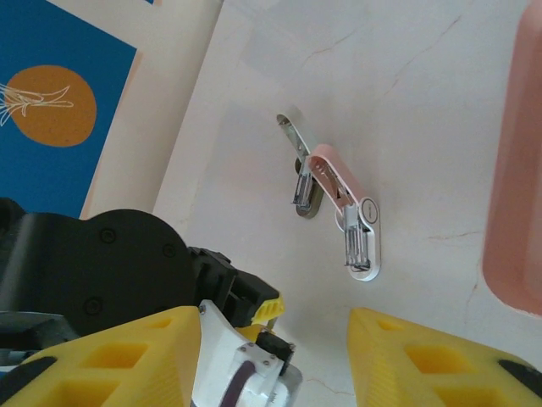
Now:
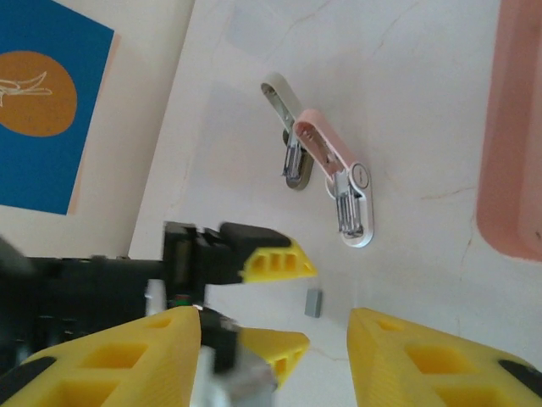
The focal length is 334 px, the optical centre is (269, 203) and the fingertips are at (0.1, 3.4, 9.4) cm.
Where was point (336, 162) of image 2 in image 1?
[347, 196]
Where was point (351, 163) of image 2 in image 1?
[361, 198]
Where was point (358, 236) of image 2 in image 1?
[365, 270]
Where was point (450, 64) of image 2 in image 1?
[461, 107]
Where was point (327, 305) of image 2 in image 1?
[331, 336]
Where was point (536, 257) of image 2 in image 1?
[539, 310]
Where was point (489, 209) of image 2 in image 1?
[494, 258]
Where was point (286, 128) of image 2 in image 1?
[299, 157]
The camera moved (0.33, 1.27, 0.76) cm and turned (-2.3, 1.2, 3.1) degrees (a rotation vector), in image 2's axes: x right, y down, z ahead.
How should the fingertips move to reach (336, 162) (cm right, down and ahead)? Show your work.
Same point in image 1: (347, 196)
Lens distortion: small
With the camera's turn undone = (347, 196) rotated by (2.3, -1.2, -3.1) degrees = (339, 179)
Disparity in y = 179 − 162 = 17 px
Pixels from centre = 179 − 203 = -24 px
Depth = (focal length × move down − pixels from centre × move ahead) ÷ disparity = (334 × 1.27 − (-24) × 0.76) ÷ 17 = (424.18 − (-18.24)) ÷ 17 = 442.42 ÷ 17 = 26.0 cm
Right of the camera = (x − centre x) × depth ÷ focal length = (336 − 269) × 26.0 ÷ 334 = 5.2 cm
Down from the camera = (y − centre y) × depth ÷ focal length = (162 − 203) × 26.0 ÷ 334 = -3.2 cm
From the fingertips = (right, down, depth) − fingertips = (5.2, -3.2, 26.0) − (0.1, 3.4, 9.4) = (5.1, -6.6, 16.6) cm
Would the fingertips close on that exact spot? no
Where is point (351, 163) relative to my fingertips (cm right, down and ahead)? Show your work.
Same point in image 1: (361, 198)
Lens distortion: small
With the camera's turn undone = (361, 198) rotated by (2.3, -1.2, -3.1) degrees = (353, 180)
Disparity in y = 180 − 163 = 17 px
Pixels from centre = 180 − 203 = -23 px
Depth = (focal length × move down − pixels from centre × move ahead) ÷ disparity = (334 × 1.27 − (-23) × 0.76) ÷ 17 = (424.18 − (-17.48)) ÷ 17 = 441.66 ÷ 17 = 26.0 cm
Right of the camera = (x − centre x) × depth ÷ focal length = (351 − 269) × 26.0 ÷ 334 = 6.4 cm
Down from the camera = (y − centre y) × depth ÷ focal length = (163 − 203) × 26.0 ÷ 334 = -3.1 cm
From the fingertips = (right, down, depth) − fingertips = (6.4, -3.1, 26.0) − (0.1, 3.4, 9.4) = (6.3, -6.5, 16.6) cm
Would the fingertips close on that exact spot? no
